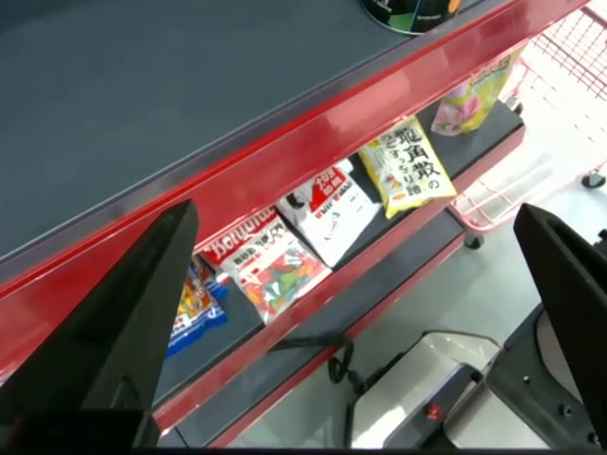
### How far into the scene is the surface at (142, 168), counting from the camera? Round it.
The z-distance from the camera to the surface at (142, 168) is 21 centimetres.

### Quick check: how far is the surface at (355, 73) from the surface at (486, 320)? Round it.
The 3D distance between the surface at (355, 73) and the surface at (486, 320) comes to 114 centimetres.

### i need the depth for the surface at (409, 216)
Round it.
The camera sees the surface at (409, 216) at a depth of 69 centimetres.

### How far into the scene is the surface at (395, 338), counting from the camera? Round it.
The camera's distance to the surface at (395, 338) comes out to 113 centimetres.

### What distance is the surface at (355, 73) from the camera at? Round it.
Judging by eye, the surface at (355, 73) is 25 centimetres from the camera.

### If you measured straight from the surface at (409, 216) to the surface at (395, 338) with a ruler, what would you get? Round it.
In the real scene, the surface at (409, 216) and the surface at (395, 338) are separated by 55 centimetres, point to point.

